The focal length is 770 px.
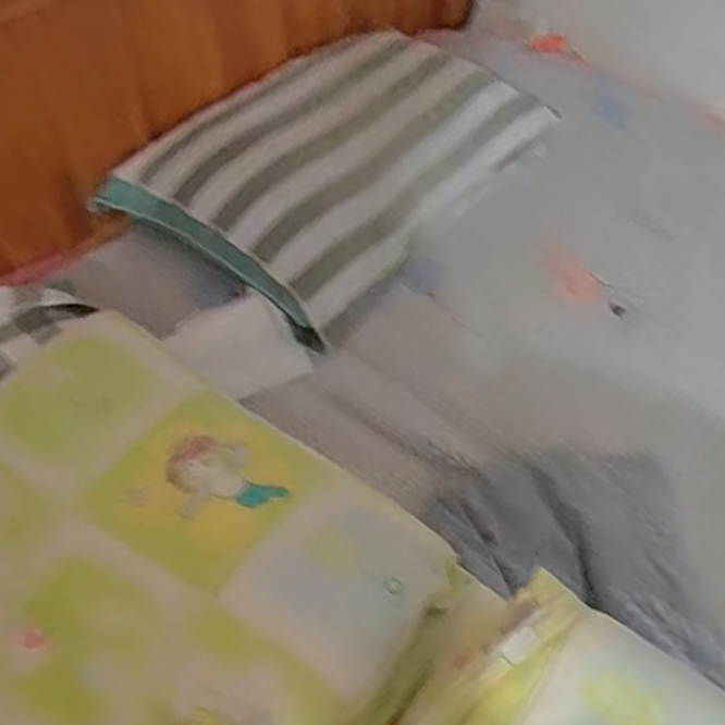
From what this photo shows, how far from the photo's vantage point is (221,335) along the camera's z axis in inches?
41.21

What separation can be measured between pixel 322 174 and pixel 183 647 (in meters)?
0.770

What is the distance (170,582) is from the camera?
0.611 meters

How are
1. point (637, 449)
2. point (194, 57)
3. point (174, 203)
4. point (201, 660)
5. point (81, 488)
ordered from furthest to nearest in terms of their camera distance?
point (194, 57), point (174, 203), point (637, 449), point (81, 488), point (201, 660)

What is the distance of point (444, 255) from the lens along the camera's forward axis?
1.184m

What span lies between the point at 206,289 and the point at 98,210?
262 millimetres

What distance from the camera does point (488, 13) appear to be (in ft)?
5.853

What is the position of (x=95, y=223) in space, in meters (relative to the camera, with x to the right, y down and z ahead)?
(-0.413, -0.215, 1.195)

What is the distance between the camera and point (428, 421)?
39.35 inches

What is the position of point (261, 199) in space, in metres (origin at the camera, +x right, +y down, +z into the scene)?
(-0.146, -0.235, 1.116)

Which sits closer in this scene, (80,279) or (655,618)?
(655,618)

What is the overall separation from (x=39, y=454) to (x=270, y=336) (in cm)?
44.3

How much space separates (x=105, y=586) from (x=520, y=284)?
78.0cm

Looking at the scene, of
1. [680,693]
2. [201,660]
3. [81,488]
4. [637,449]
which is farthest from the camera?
[637,449]

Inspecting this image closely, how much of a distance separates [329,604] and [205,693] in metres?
0.109

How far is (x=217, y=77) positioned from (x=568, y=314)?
73.6cm

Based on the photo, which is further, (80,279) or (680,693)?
(80,279)

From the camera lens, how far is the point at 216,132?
117.3 centimetres

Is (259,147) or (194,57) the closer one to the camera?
(259,147)

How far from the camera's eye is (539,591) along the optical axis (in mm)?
547

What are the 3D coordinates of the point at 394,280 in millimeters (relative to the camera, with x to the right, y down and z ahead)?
(47, -121, 1134)

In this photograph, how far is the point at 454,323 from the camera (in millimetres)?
1115

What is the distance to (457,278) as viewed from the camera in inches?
46.08
